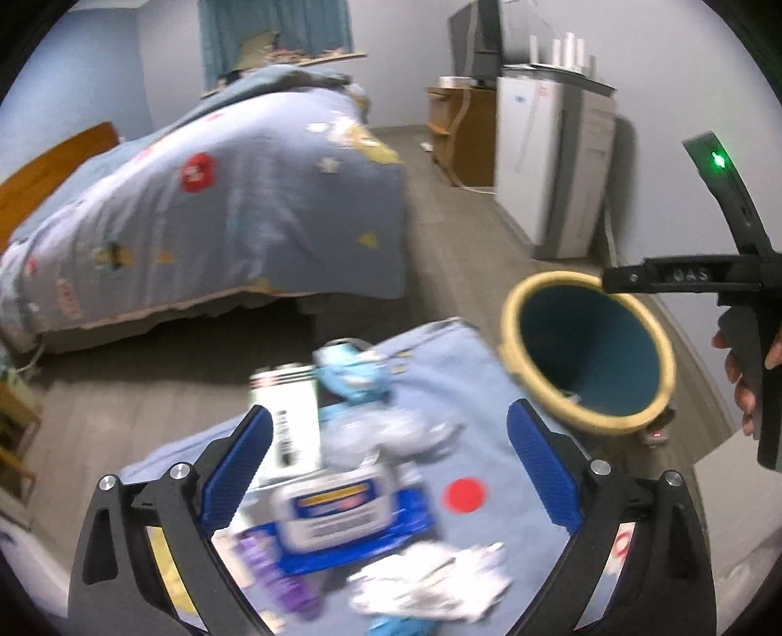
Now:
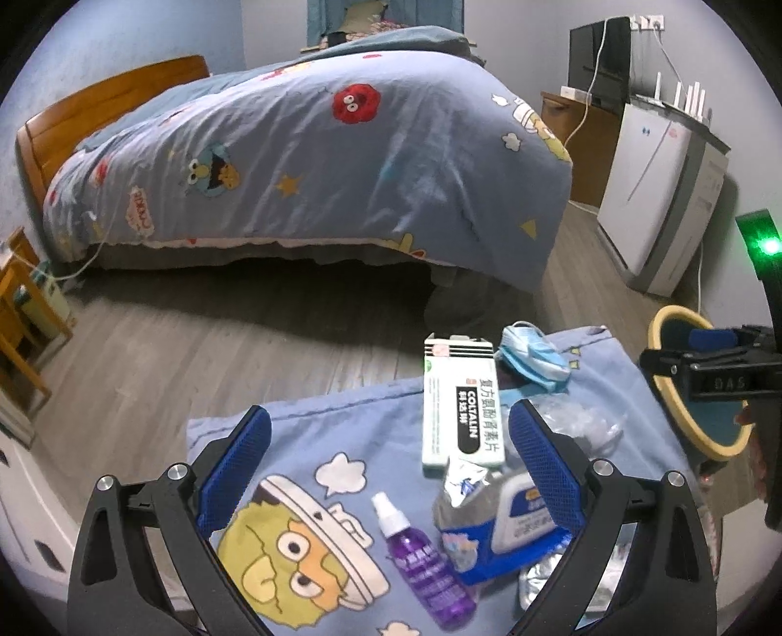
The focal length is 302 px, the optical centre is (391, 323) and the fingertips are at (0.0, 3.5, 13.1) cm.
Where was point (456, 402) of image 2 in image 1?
[275, 424]
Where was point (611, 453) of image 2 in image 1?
[452, 451]
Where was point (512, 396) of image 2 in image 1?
[334, 411]
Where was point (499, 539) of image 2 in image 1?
[288, 540]
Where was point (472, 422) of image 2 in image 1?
[285, 441]
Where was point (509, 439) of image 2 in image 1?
[322, 451]
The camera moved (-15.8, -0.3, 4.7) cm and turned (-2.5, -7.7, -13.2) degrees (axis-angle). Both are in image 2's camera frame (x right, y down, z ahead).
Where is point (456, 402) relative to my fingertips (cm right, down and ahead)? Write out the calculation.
In image 1: (275, 424)
Lens distortion: too large to triangulate
Depth ≈ 25.9 cm
Right of the camera ≈ 5.9 cm
Down from the camera ≈ 7.0 cm
From the fingertips = (right, down, depth) - fingertips = (5.9, 7.0, 25.9) - (0.0, 3.5, 13.1) = (5.9, 3.5, 12.8) cm
Between the fingers? no
